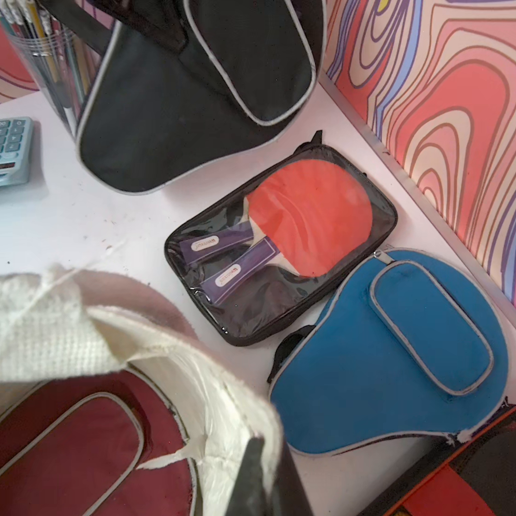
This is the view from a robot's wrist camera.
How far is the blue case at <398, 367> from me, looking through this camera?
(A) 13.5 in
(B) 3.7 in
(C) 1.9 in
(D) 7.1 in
(A) 13.5 in
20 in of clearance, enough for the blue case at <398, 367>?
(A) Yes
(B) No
(A) Yes
